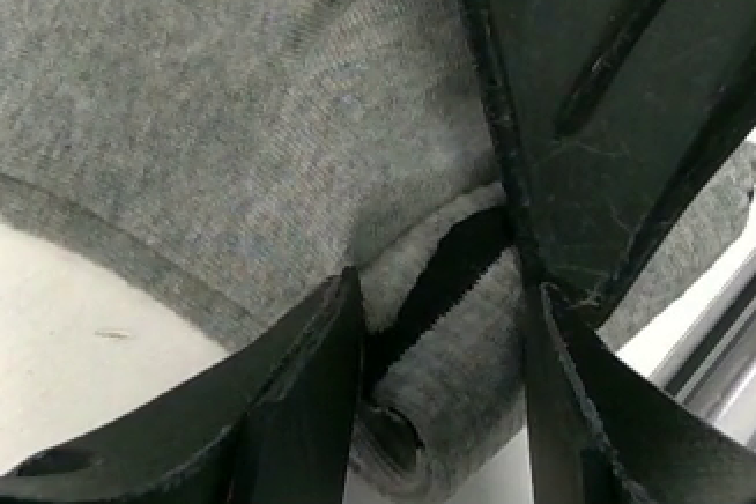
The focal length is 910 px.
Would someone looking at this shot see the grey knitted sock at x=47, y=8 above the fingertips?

Yes.

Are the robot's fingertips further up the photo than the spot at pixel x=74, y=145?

No.

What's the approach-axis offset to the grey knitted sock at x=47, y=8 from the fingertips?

4.3 cm.

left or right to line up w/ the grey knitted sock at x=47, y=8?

Left.

